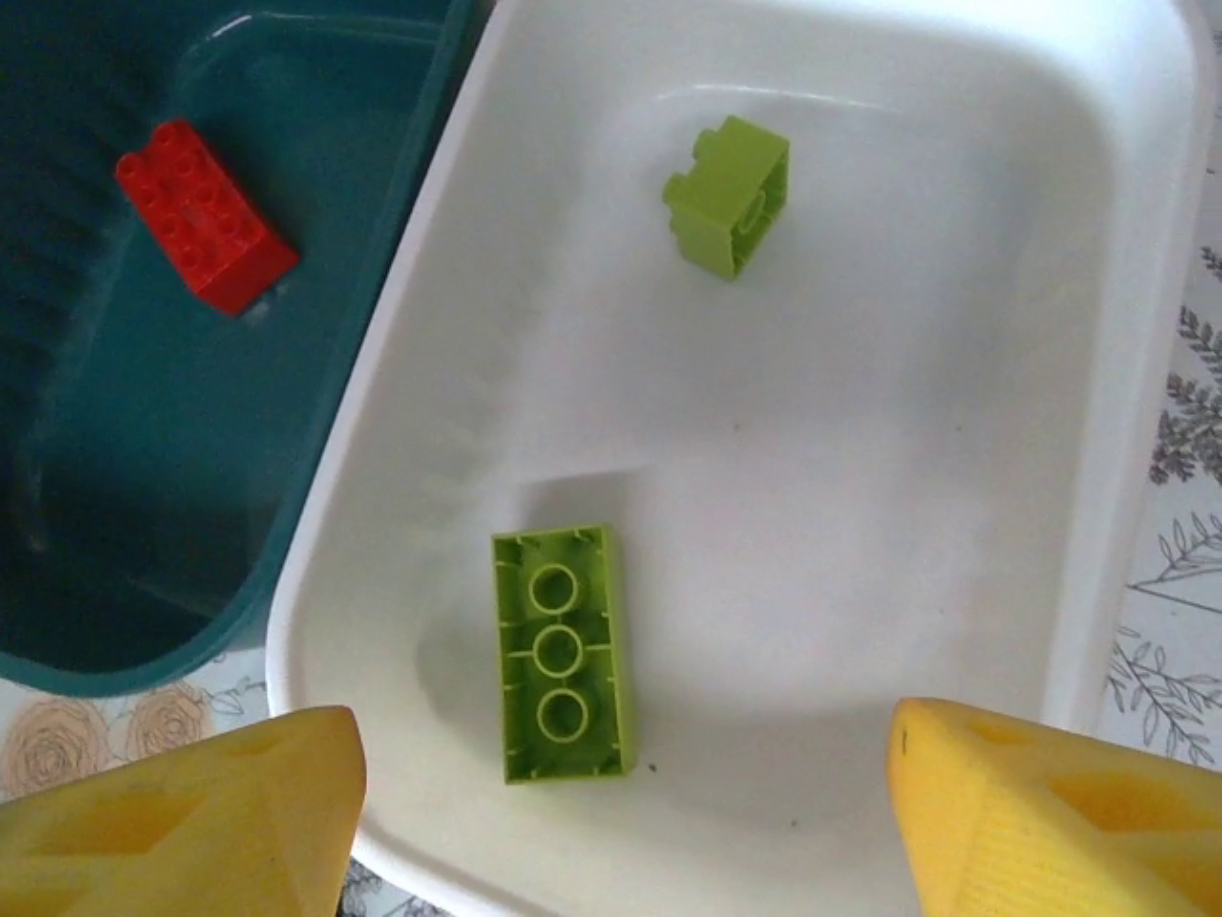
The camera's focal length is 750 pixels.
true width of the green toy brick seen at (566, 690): 33 mm
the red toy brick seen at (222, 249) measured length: 65 mm
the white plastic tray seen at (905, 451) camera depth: 207 mm
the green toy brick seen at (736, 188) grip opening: 41 mm
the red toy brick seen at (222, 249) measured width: 33 mm
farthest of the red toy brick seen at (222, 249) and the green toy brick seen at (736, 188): The red toy brick
